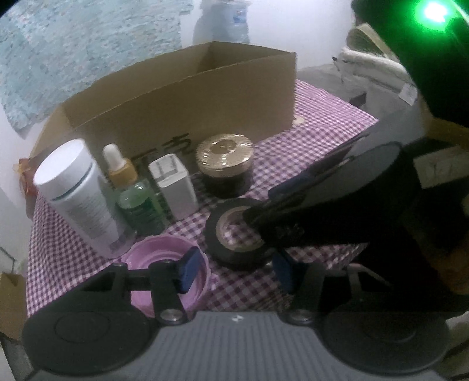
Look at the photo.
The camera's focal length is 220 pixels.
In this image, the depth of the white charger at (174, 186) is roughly 17.7 centimeters.
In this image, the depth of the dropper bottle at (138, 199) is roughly 16.0 centimeters.
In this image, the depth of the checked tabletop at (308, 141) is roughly 26.9 centimeters.
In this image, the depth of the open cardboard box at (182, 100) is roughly 17.7 centimeters.
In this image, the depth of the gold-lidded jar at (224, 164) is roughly 18.8 centimeters.
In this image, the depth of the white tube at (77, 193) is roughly 12.3 centimeters.
